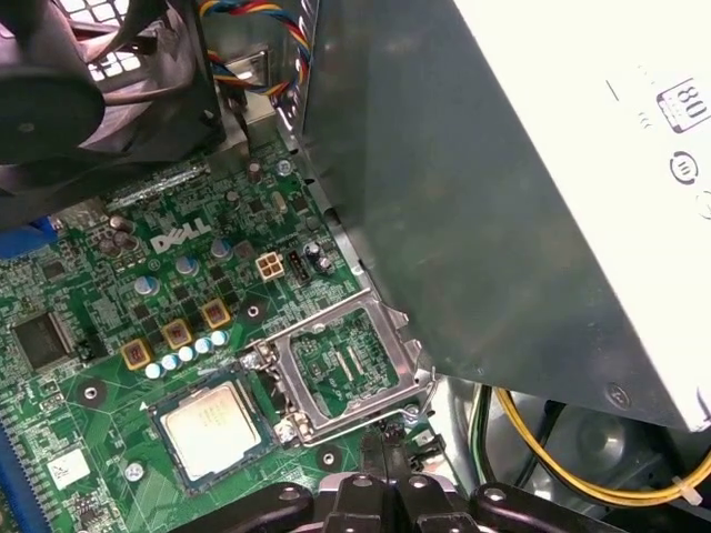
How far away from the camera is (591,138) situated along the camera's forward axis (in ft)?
0.264

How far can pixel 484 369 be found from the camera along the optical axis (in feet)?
0.479

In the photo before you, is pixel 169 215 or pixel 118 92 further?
pixel 169 215

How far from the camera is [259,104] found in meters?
0.188

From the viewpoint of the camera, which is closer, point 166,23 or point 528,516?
point 528,516

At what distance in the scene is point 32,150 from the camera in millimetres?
113

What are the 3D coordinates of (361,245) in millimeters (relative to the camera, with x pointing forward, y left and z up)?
(214, -4, 13)

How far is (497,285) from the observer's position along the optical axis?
11.3cm

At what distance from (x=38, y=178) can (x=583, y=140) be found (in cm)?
15.5

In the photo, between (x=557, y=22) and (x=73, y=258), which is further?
(x=73, y=258)

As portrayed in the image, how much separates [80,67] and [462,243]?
4.11 inches

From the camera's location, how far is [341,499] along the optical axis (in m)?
0.098

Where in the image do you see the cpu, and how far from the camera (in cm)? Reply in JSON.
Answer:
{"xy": [212, 426], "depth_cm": 18.7}

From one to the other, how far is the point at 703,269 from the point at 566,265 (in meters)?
0.024

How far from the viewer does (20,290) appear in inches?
7.34

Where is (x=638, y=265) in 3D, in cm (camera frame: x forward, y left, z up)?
(7.8, -5.1, 0.1)

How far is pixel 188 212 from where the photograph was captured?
20.4 centimetres

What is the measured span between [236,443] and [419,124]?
0.150 m

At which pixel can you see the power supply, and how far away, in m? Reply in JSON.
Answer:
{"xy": [533, 167], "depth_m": 0.081}
